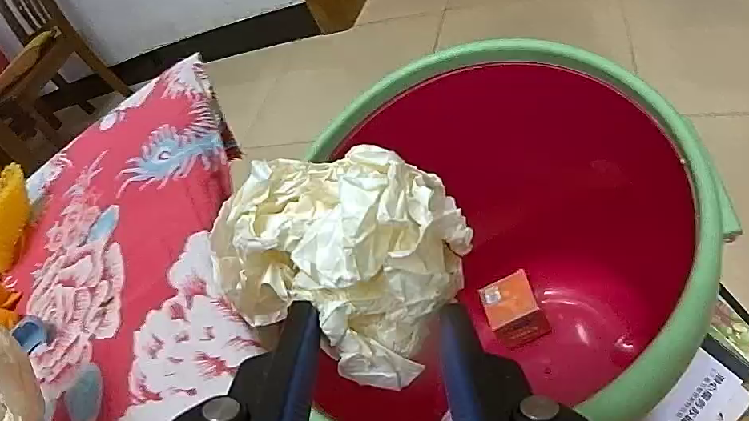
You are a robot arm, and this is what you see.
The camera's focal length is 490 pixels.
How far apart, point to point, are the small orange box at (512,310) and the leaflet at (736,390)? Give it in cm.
Around 21.8 cm.
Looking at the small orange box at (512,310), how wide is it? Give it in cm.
It measures about 4.5 cm.
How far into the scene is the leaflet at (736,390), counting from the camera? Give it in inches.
Estimated at 12.1 in.
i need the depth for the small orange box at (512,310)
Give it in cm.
40.1 cm or so.
